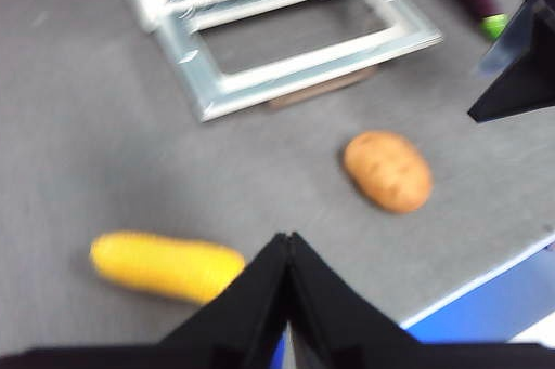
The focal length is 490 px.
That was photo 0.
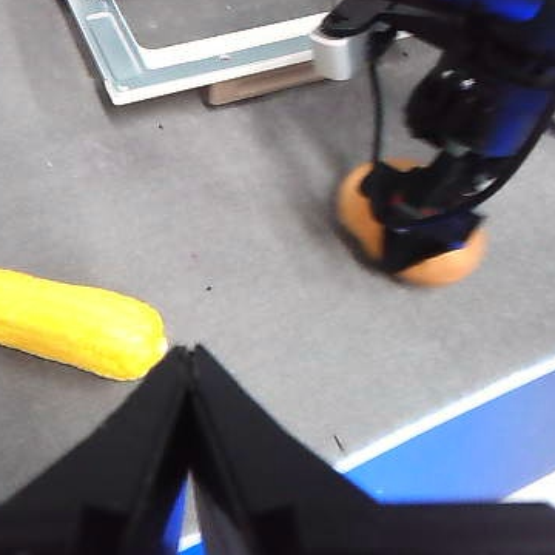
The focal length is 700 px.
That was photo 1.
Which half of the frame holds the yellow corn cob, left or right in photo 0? left
